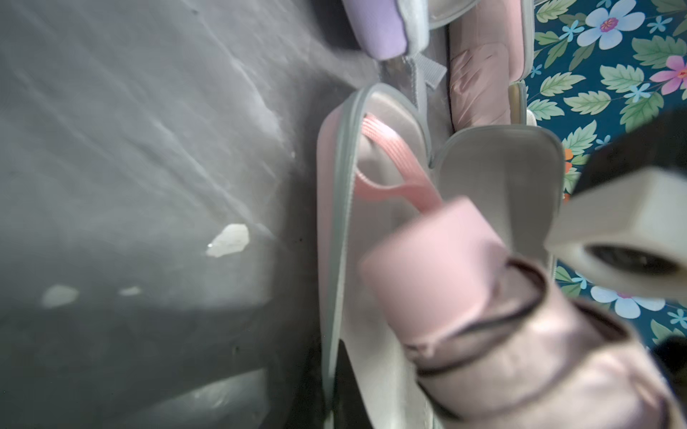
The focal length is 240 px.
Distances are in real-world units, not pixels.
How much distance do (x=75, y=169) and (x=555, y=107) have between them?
0.81m

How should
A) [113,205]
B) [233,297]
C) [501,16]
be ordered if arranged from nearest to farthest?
[113,205], [233,297], [501,16]

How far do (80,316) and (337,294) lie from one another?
0.06m

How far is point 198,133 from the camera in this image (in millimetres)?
66

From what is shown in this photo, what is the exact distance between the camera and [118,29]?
0.06 metres

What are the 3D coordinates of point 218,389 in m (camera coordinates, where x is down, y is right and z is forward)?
(0.048, -0.034, 0.071)

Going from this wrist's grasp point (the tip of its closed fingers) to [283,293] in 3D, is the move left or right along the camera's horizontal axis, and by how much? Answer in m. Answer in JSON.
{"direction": "left", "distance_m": 0.018}

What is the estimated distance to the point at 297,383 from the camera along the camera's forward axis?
9.2 cm

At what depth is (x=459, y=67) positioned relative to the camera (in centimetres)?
22.5

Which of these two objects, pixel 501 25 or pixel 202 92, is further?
pixel 501 25

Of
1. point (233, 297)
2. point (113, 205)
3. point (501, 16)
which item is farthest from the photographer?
point (501, 16)

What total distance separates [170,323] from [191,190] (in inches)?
1.30

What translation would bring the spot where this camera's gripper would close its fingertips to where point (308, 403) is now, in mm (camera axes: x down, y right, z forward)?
(-4, -6, -31)

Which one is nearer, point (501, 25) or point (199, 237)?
point (199, 237)

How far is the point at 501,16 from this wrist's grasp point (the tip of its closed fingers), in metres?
0.29

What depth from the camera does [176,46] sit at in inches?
2.47

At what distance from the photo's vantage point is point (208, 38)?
0.07 m

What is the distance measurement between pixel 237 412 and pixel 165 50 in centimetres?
9.9

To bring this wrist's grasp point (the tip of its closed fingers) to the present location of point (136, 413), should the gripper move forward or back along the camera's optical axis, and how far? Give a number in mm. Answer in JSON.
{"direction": "back", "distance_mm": 38}

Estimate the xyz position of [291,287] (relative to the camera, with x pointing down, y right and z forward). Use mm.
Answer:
(26, -15, 91)

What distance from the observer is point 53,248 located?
0.05 m

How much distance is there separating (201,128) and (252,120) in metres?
0.02

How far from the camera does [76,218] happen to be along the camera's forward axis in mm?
50

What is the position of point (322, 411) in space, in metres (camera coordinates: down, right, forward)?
(0.050, -0.002, 0.066)

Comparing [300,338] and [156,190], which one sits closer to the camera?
[156,190]

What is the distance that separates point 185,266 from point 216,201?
19 millimetres

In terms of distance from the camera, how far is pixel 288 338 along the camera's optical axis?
0.09 metres
